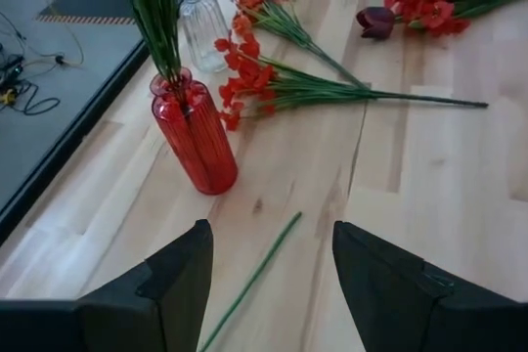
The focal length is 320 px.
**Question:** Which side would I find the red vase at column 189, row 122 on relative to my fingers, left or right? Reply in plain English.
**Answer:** Measured against the claw, the red vase at column 189, row 122 lies left.

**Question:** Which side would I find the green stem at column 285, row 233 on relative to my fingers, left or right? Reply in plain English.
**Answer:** Measured against the claw, the green stem at column 285, row 233 lies right.

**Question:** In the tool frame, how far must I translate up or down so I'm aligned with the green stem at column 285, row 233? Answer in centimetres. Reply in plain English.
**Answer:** The up/down offset of the green stem at column 285, row 233 from the tool axis, in the gripper's own frame, is 9.4 centimetres down.

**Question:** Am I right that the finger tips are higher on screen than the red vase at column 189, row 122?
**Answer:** Nope.

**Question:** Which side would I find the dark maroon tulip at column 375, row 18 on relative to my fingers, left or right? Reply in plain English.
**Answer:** Measured against the claw, the dark maroon tulip at column 375, row 18 lies right.

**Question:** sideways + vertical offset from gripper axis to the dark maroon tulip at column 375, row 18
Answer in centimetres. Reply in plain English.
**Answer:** In the gripper's own frame, pointing the fingers straight at the dark maroon tulip at column 375, row 18 calls for a shift of 16.1 centimetres to the right and 11.4 centimetres up.

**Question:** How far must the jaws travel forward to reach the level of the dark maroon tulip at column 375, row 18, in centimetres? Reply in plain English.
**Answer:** For the fingertips to be even with the dark maroon tulip at column 375, row 18, the arm must advance 36.8 centimetres.

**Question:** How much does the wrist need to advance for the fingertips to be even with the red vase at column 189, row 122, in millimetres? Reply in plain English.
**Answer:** To be level with the red vase at column 189, row 122, the gripper must still advance 173 millimetres.

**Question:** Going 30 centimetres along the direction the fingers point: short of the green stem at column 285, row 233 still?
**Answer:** Nope.

